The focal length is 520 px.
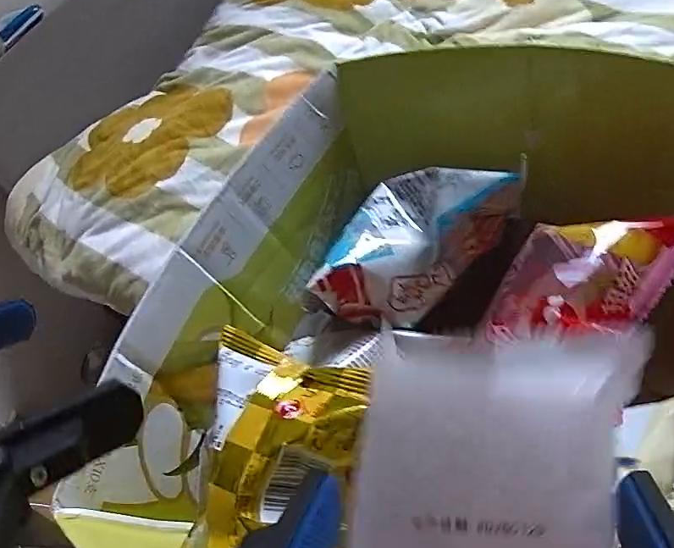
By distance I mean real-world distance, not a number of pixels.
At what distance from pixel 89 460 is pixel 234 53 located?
3.156ft

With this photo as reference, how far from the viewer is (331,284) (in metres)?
0.28

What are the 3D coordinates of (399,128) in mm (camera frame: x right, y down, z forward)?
(34, -88, 303)

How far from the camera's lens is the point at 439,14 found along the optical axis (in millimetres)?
915

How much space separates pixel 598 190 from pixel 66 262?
76.5cm

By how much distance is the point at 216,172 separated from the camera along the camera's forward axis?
0.74 metres

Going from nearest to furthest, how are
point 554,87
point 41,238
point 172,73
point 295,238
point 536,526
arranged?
point 536,526, point 554,87, point 295,238, point 41,238, point 172,73

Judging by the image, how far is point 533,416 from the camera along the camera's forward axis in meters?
0.09

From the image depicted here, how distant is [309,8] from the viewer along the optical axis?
37.97 inches

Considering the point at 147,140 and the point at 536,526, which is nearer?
the point at 536,526

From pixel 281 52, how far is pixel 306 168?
0.70 meters

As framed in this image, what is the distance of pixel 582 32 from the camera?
0.75 meters

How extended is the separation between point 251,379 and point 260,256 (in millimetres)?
91

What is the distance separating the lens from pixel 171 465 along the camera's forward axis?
9.73 inches

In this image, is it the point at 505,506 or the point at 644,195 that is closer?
the point at 505,506

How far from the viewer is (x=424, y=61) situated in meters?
0.28

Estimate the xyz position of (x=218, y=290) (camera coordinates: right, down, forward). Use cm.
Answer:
(-6.1, 0.7, 26.3)

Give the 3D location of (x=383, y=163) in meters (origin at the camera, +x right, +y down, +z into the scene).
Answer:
(0.027, -0.070, 0.321)

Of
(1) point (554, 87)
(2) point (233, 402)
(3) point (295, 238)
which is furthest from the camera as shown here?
(3) point (295, 238)

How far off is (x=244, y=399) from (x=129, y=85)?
104.0 cm

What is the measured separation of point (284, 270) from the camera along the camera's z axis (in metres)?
0.30

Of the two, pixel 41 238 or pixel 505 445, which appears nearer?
pixel 505 445
